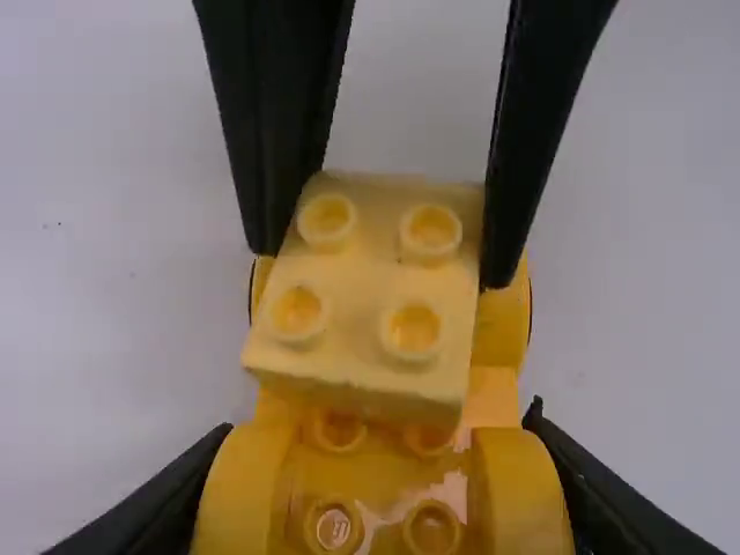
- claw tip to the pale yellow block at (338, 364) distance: 0.033 m.
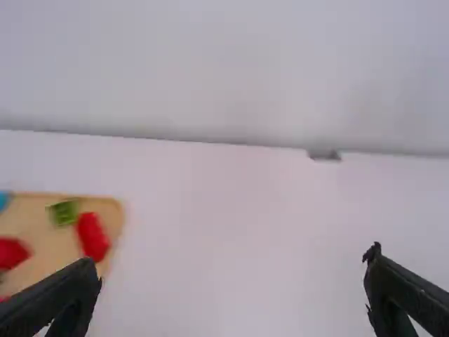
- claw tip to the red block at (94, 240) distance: 0.317 m.
